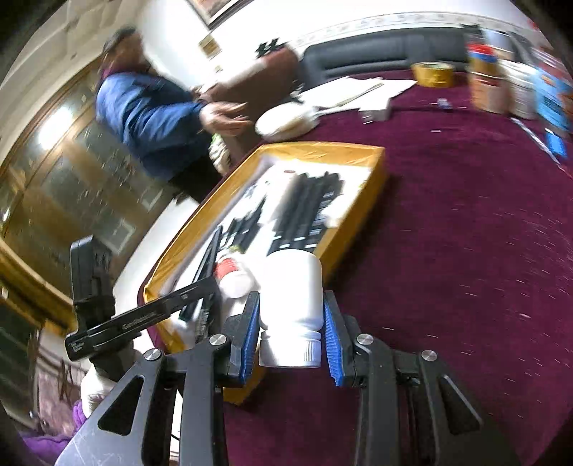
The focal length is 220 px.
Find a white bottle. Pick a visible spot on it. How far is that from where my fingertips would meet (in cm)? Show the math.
Where the fingertips would meet: at (289, 304), depth ~ 12.9 cm
White bottle: at (291, 280), depth ~ 11.4 cm
Forward = object depth - fingertip depth = 11.4 - 12.9 = -1.5 cm
Right of the fingertips ~ 0.1 cm
Down from the fingertips ~ -1.7 cm
Distance = sqrt(forward**2 + right**2 + down**2) = sqrt((-1.5)**2 + 0.1**2 + (-1.7)**2) = 2.3 cm
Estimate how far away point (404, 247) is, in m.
0.19
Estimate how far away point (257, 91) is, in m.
1.26
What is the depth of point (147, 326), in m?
0.14
